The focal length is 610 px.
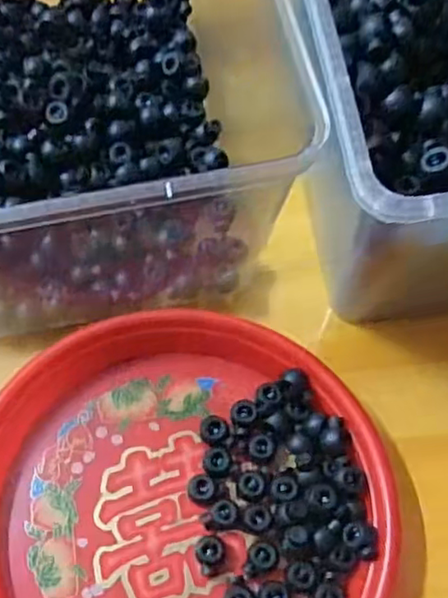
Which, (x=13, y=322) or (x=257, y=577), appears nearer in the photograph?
(x=257, y=577)

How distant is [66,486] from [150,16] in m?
0.334

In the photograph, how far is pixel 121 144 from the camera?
412mm

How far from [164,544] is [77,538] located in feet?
0.166

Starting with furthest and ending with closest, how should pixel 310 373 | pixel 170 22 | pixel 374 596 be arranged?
pixel 170 22 > pixel 310 373 > pixel 374 596

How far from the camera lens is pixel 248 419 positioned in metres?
0.358

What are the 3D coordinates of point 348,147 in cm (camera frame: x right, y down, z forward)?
(5.1, -6.0, 28.7)

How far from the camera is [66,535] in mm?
329

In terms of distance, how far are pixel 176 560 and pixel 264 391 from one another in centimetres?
11.3

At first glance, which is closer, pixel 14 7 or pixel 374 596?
pixel 374 596

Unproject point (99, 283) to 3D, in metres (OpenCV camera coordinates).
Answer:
(-0.076, -0.007, 0.378)

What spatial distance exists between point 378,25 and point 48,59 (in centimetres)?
21.6

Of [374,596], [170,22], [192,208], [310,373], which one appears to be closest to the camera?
[374,596]

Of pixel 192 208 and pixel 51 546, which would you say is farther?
pixel 192 208

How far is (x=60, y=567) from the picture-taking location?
0.319m

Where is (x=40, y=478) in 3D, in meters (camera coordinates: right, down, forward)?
(-0.110, 0.107, 0.346)

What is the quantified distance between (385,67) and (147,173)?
14.8cm

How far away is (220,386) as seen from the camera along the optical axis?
380mm

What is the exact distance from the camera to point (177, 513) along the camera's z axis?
0.338 metres

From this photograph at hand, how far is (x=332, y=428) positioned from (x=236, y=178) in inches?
5.90

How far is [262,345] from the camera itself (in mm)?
373

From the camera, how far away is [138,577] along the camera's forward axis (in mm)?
320

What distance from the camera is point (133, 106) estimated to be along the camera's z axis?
434 millimetres
